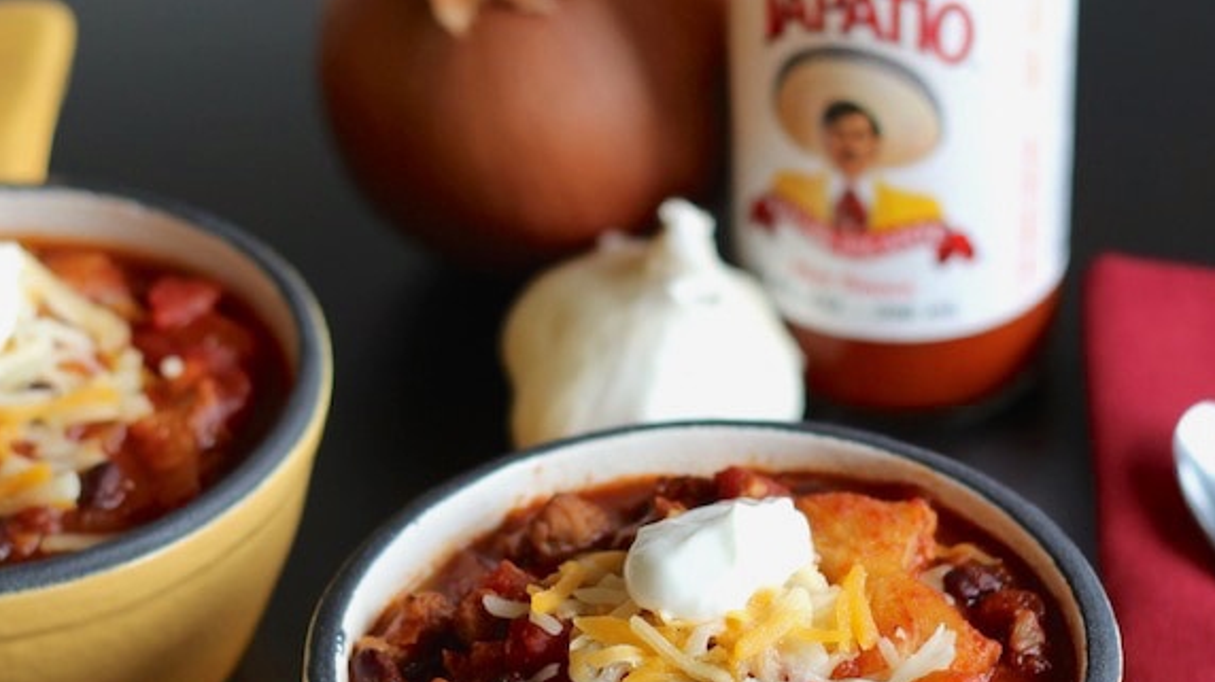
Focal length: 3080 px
- Tell me if the garlic bulb is wider than 0.03 m.
- yes
